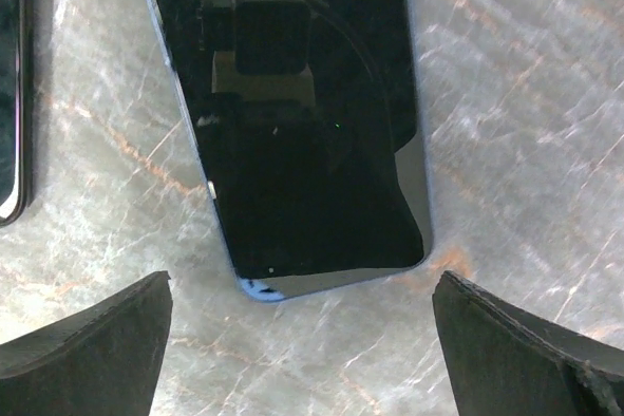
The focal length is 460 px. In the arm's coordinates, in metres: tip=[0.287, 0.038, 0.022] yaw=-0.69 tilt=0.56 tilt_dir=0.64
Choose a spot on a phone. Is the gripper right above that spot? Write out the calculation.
Phone: at (285, 46)
Going straight down, the gripper lands at: (299, 269)
Offset right in the image ≈ -0.003 m
Offset up in the image ≈ 0.071 m
Image right, in the arm's axes = (cos(yaw), sin(yaw)) = (cos(-0.69), sin(-0.69)) = (0.771, -0.637)
Image up, in the arm's axes = (-sin(yaw), cos(yaw)) = (0.637, 0.771)
Move = offset right × image right + offset up × image up = -0.003 × (0.771, -0.637) + 0.071 × (0.637, 0.771) = (0.043, 0.057) m
Target = tip + move = (0.287, 0.038) + (0.043, 0.057) = (0.330, 0.095) m
Distance to move = √(0.043² + 0.057²) = 0.071 m
Lined up (within 0.02 m)? 0.071 ≥ 0.02, so no
